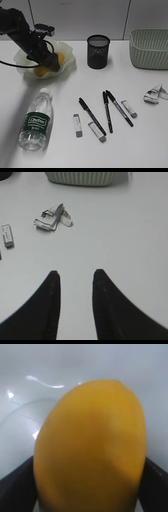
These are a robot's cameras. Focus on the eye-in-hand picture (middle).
Prompt: Which way is the eraser at column 7, row 235 from the fingertips, left or right, and how far? Give it in millimetres.
Response: 130 left

Prompt: The waste paper at column 51, row 218: still ahead of the fingertips after they advance 200 millimeters in the direction they face? True or false?
Response: True

Prompt: How far past the fingertips, in the pointing direction, is the eraser at column 7, row 235? Give it in millimetres. Just the number.
Response: 276

Prompt: Sighting down the gripper, is the waste paper at column 51, row 218 within 30 millimeters of that line? True or false?
Response: False

